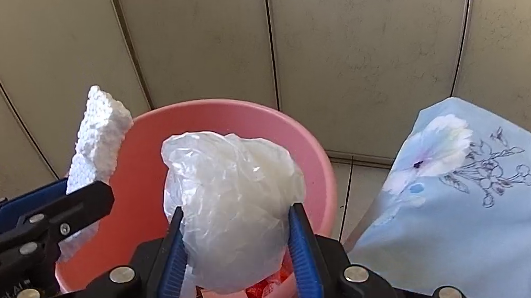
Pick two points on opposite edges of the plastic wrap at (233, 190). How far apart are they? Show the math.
Real size ≈ 6.0 cm
Edge pixels: (224, 136), (250, 286)
Apparent size = √((250 - 224)² + (286 - 136)²) = 152 px
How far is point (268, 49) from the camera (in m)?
0.670
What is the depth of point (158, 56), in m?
0.788
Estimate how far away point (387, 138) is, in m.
0.709
